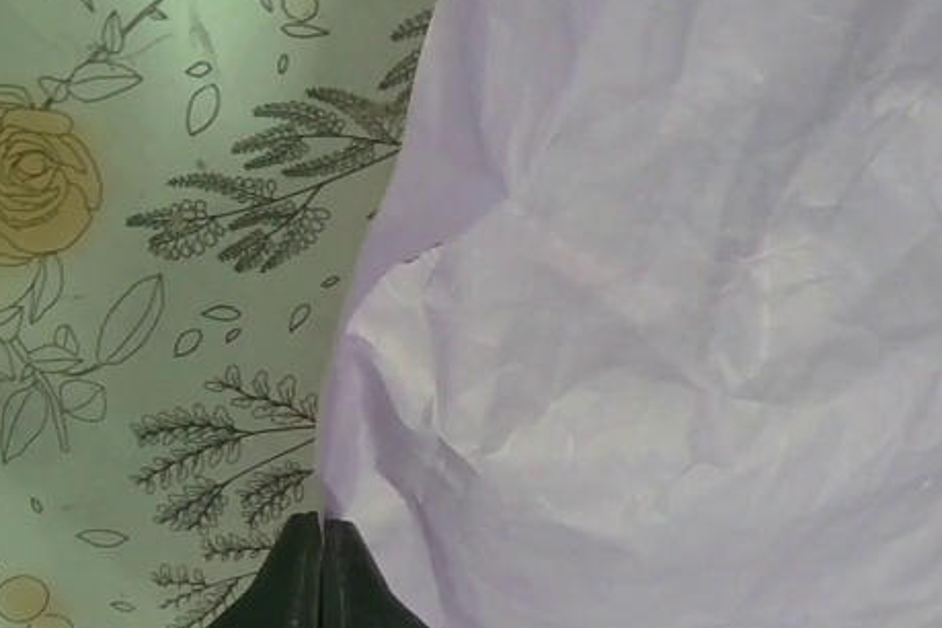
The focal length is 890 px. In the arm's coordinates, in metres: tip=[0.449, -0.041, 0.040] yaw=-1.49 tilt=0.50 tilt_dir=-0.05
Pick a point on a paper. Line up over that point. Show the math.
Paper: pixel (762, 432)
Going straight down, the gripper lands at: (319, 463)
Gap right in the picture ~ 0.092 m
Gap up in the picture ~ 0.004 m
Picture right, in the arm's axes = (cos(yaw), sin(yaw)) = (cos(-1.49), sin(-1.49)) = (0.081, -0.997)
Picture up, in the arm's axes = (-sin(yaw), cos(yaw)) = (0.997, 0.081)
Move = gap right * picture right + gap up * picture up = 0.092 * (0.081, -0.997) + 0.004 * (0.997, 0.081) = (0.011, -0.091) m
Goal = tip + move = (0.449, -0.041) + (0.011, -0.091) = (0.460, -0.132) m
Distance to move = sqrt(0.011**2 + (-0.091)**2) = 0.092 m
Already lined up (within 0.02 m)? 0.092 >= 0.02, so no
